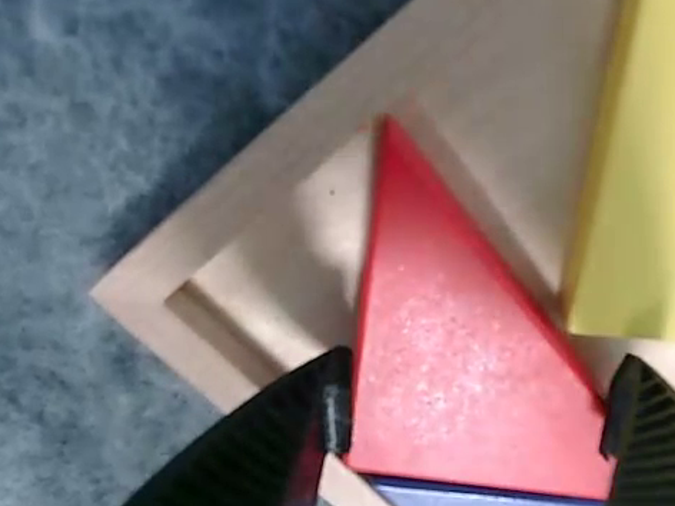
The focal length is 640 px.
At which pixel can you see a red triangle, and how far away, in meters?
(461, 376), 0.120 meters

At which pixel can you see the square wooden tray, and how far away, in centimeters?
(215, 240), 11.2 centimeters

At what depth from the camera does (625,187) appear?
3.93 inches

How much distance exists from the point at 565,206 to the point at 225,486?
0.226 ft

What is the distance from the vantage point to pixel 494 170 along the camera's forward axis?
106 mm

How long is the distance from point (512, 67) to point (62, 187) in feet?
0.263

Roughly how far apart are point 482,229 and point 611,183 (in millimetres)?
22

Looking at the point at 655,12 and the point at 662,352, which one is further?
the point at 662,352

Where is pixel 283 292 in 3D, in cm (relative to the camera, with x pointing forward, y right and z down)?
(12.1, -1.0, 0.7)

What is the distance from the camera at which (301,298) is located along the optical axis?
0.121m

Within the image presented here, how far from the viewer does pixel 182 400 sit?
13.8 cm

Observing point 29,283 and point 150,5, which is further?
point 29,283

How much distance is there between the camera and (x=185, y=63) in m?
0.107

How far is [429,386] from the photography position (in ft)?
0.400

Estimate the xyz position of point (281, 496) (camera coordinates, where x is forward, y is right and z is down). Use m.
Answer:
(0.088, -0.007, 0.033)

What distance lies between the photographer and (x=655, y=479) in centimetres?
8.5

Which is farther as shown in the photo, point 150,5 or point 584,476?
point 584,476

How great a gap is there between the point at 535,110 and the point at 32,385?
113mm

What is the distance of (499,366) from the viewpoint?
11.8 cm
